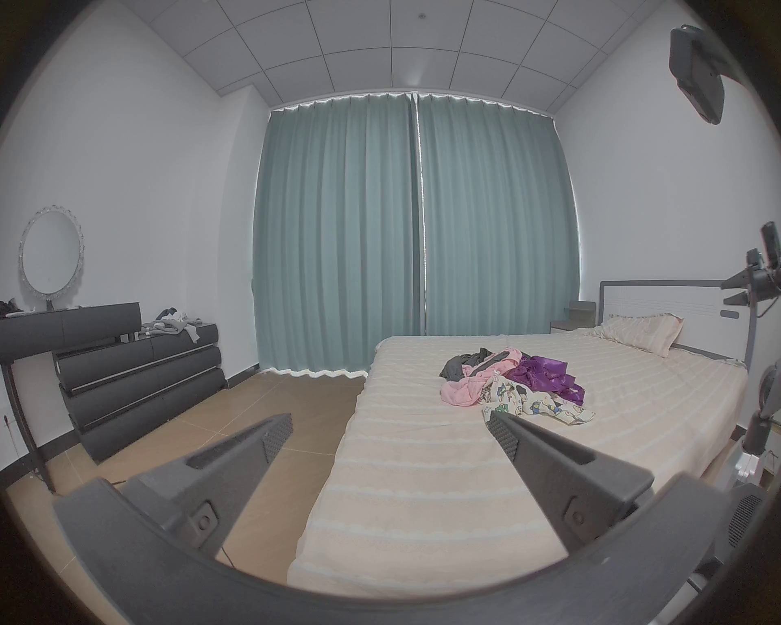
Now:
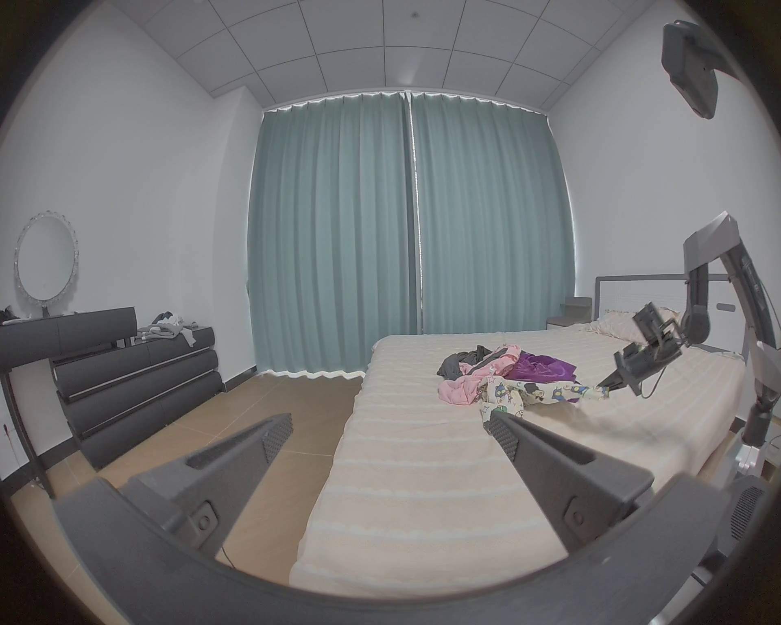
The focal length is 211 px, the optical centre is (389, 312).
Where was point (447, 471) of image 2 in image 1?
[448, 472]
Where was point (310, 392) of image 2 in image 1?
[312, 391]
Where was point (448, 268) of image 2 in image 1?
[452, 270]
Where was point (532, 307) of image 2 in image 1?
[536, 311]
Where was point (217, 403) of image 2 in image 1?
[219, 399]
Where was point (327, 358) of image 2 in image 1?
[330, 357]
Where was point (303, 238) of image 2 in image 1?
[308, 238]
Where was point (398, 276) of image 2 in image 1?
[402, 277]
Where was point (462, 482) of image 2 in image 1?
[462, 484]
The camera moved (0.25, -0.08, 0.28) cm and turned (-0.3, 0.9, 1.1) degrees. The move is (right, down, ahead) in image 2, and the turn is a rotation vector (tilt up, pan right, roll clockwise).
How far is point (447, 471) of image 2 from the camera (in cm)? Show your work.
Same point in image 1: (448, 472)
Lens distortion: too large to triangulate
Estimated depth ≈ 32.4 cm
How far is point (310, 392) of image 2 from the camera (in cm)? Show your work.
Same point in image 1: (312, 391)
Lens distortion: small
Corrected for the turn = (312, 391) rotated by (0.3, -0.9, -1.1) degrees = (310, 392)
Shift in x = 310 - 310 = 0 px, too small to triangulate
Estimated depth ≈ 157.0 cm
